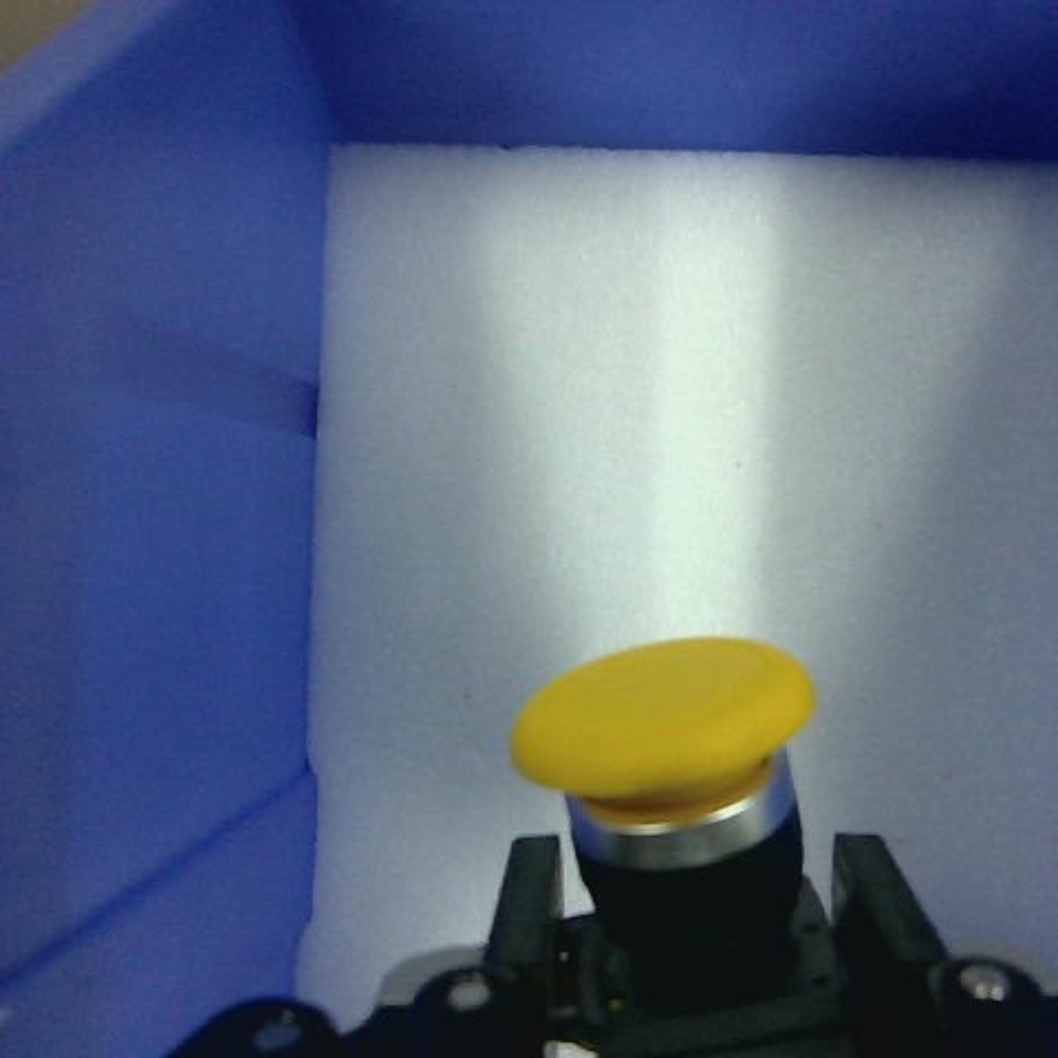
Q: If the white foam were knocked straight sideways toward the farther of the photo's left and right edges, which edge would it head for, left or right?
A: Left
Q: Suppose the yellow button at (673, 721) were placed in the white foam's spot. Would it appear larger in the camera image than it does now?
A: No
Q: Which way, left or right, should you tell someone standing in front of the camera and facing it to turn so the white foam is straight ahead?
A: Left
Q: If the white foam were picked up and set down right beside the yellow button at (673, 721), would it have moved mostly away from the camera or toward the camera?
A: Toward the camera
